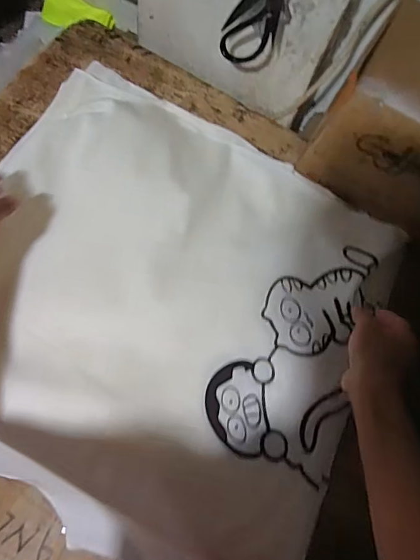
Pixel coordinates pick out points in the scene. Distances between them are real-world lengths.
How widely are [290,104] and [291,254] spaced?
0.256m

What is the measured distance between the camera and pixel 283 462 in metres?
0.556

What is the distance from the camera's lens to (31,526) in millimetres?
659

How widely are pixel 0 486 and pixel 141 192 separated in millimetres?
506

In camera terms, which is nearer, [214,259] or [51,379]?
[51,379]

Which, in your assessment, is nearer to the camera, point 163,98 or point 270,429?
point 270,429

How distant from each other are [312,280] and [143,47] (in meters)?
0.486

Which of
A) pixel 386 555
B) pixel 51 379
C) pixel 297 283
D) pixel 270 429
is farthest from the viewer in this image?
pixel 297 283

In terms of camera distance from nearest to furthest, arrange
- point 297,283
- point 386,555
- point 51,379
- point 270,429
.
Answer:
1. point 386,555
2. point 51,379
3. point 270,429
4. point 297,283

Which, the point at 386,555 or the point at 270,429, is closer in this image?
the point at 386,555

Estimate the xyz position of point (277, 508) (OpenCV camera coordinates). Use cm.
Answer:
(7.5, 26.2, 53.7)

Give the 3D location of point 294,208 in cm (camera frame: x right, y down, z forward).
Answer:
(12.4, -10.9, 66.6)

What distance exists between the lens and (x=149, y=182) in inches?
23.17

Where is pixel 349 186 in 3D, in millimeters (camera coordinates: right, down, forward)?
(210, -145, 685)

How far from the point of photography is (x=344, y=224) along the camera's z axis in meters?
0.664

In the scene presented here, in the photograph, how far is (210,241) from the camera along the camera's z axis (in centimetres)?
61.7

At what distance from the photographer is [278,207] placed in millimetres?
662

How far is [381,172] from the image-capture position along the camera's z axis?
62.8cm

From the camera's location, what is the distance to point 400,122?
55.7cm

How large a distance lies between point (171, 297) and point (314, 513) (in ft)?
1.007

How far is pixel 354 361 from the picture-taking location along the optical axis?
1.601 ft

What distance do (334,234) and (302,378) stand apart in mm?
213

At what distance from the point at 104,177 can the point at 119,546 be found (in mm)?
531
